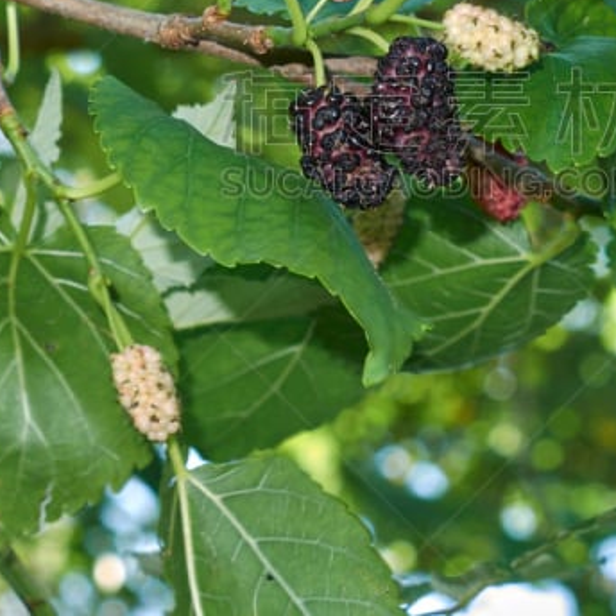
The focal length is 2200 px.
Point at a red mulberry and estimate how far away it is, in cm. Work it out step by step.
Position in the image: (418, 110)
Edge pixels: (403, 38), (434, 185)
Span in the image = sqrt((434 - 403)^2 + (185 - 38)^2) = 150 px
Real span: about 2.1 cm
Depth = focal length * real span / span in the image = 2200 * 2.1 / 150 = 30.8 cm
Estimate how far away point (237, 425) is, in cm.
38.7
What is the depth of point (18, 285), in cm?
34.6
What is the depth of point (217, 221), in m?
0.304
